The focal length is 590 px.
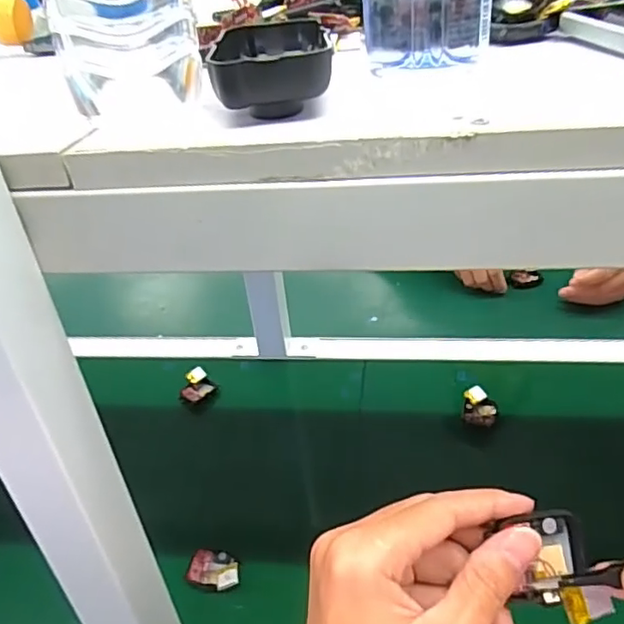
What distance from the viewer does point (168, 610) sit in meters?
0.41

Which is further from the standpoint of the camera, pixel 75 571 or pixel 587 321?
pixel 587 321

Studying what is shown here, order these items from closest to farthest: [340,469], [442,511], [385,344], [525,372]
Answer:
[442,511]
[385,344]
[340,469]
[525,372]

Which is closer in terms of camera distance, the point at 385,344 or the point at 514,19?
the point at 514,19

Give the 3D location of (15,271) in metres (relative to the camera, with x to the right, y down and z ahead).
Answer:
(-0.130, -0.018, 0.261)

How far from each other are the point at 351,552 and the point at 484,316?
69.4 cm

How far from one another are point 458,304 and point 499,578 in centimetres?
66.4

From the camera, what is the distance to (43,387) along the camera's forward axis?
0.28 metres

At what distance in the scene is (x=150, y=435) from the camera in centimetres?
71.3

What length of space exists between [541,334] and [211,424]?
0.49 meters

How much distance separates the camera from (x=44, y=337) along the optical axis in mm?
280

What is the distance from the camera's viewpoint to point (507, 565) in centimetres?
25.2

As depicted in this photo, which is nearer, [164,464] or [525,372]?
[164,464]

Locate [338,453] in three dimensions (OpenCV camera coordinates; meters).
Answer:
(0.050, 0.267, 1.121)

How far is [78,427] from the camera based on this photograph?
307 millimetres

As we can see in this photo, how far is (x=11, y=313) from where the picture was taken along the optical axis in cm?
25.9

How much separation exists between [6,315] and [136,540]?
0.600 feet

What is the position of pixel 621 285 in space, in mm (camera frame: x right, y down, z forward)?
(417, -35, 796)

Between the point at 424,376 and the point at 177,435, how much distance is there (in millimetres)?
524

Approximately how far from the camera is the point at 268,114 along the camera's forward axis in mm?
259

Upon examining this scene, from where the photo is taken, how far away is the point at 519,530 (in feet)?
0.83

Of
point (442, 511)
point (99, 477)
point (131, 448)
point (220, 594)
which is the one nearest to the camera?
point (442, 511)

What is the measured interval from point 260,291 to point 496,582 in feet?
1.76
